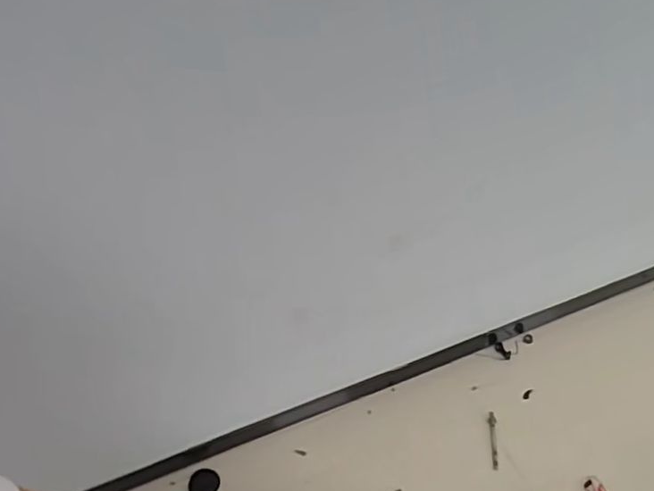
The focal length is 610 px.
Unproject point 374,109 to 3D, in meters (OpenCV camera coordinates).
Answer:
(0.048, -0.131, 0.606)

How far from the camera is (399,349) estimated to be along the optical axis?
1.13 meters

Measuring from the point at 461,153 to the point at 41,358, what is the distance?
0.71m

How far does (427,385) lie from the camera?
1162mm

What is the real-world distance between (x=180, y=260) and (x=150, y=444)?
0.38 m

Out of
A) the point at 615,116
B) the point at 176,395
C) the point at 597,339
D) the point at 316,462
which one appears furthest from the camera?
the point at 597,339

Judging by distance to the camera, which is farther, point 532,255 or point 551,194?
point 532,255

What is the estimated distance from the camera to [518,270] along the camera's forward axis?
3.362 feet

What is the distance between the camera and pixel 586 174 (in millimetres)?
922

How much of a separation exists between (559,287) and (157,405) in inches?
29.61

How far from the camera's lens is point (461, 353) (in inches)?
46.96

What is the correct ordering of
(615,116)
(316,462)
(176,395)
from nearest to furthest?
(615,116) → (176,395) → (316,462)

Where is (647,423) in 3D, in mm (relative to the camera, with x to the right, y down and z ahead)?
(588, 326, 1054)

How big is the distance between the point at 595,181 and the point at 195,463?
0.83 metres

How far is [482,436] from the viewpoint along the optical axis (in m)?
1.07

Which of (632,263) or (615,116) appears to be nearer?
(615,116)

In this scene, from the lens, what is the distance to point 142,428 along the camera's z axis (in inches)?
39.91

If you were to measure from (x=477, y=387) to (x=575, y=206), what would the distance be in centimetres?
40.0

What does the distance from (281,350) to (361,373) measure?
0.672ft

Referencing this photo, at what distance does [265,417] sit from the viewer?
1076 mm

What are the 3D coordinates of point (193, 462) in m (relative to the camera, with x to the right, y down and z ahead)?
(-0.237, 0.388, 1.075)

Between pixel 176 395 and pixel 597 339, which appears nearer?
pixel 176 395

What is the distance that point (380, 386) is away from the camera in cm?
115.9
